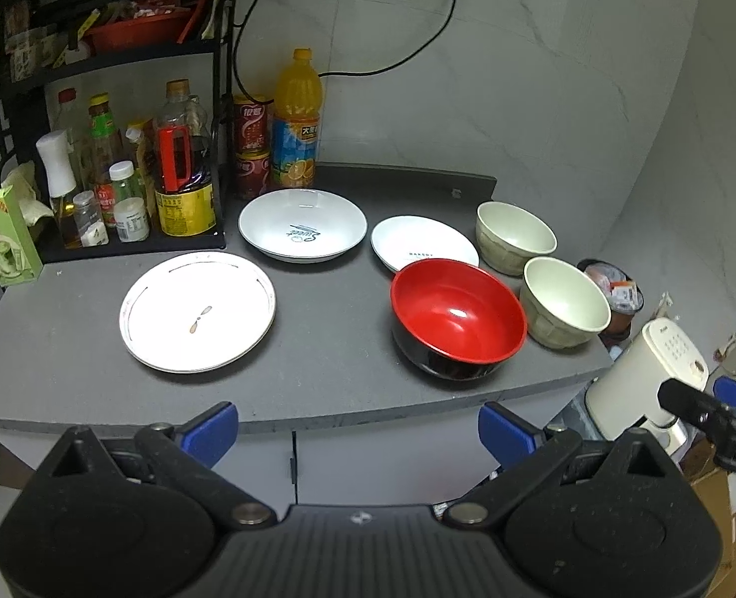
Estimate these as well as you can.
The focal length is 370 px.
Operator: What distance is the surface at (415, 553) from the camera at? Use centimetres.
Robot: Around 4.7 centimetres.
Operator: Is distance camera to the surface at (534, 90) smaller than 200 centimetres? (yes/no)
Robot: Yes.
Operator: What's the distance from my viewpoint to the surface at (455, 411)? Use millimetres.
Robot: Around 451 millimetres.
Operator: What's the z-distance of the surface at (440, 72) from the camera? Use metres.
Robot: Around 0.596 metres.
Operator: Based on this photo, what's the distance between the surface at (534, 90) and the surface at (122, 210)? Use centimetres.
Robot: Around 80.9 centimetres.
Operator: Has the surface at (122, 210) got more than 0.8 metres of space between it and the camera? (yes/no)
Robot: No.
